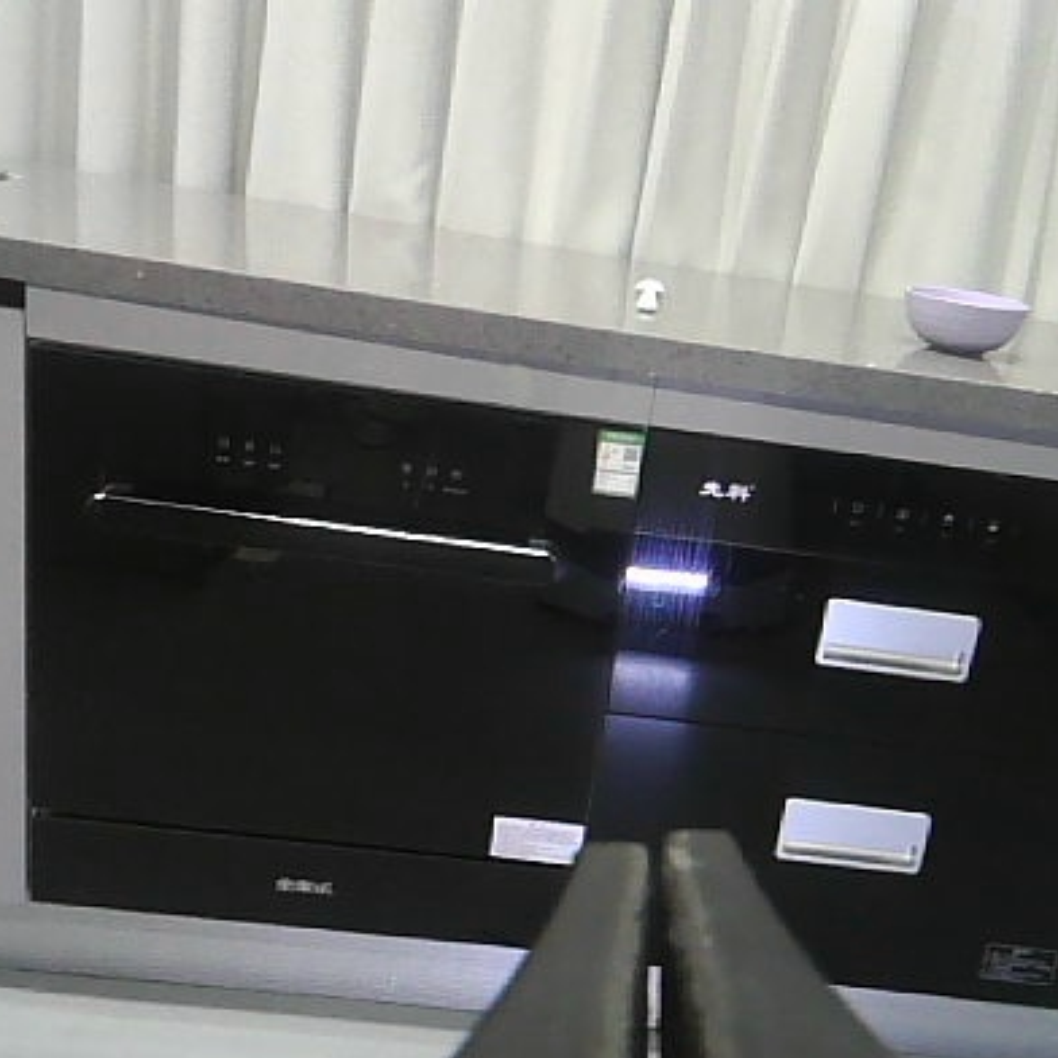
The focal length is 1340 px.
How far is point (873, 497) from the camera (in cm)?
134.0
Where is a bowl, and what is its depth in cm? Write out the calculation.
Location: (967, 322)
Opposite edges: (907, 311), (1016, 329)
Apparent size = √((1016 − 907)² + (329 − 311)²) = 110 px
Real size ≈ 11.3 cm
Depth = focal length × real size ÷ apparent size = 1340 × 11.3 ÷ 110 = 137.7 cm
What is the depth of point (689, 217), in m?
1.848
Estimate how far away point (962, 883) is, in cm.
150.4
